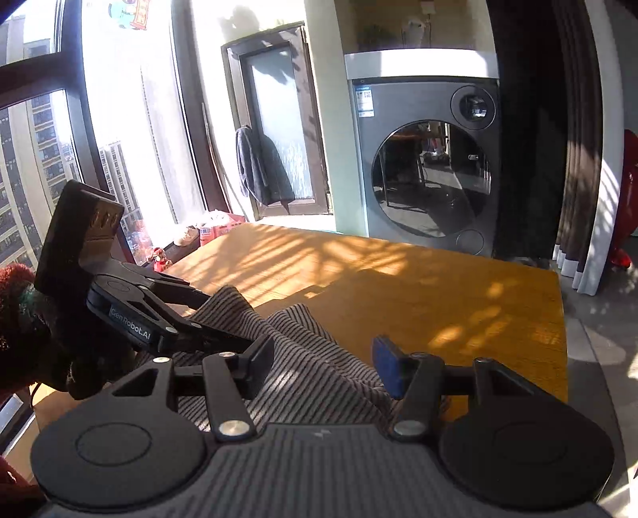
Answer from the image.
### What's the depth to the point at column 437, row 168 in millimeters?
about 1134 mm

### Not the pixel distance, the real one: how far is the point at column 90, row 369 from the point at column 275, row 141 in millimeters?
about 1404 mm

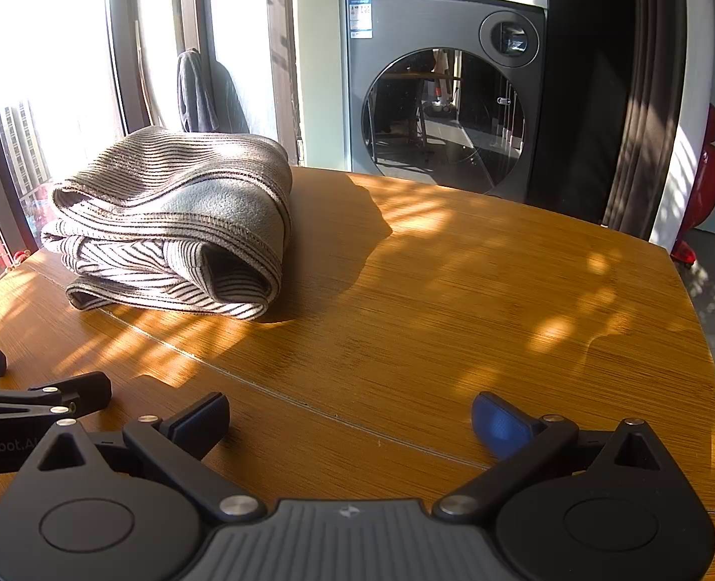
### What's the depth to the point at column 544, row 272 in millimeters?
about 238 mm

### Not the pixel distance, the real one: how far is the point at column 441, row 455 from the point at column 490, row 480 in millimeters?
about 83 mm

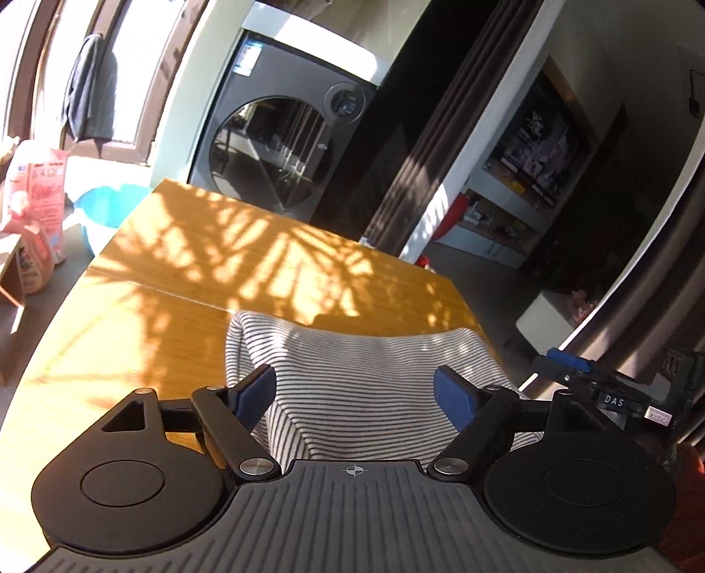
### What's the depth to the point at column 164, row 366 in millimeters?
about 230 mm

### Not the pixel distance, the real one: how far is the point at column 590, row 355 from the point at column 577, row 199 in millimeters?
about 3461 mm

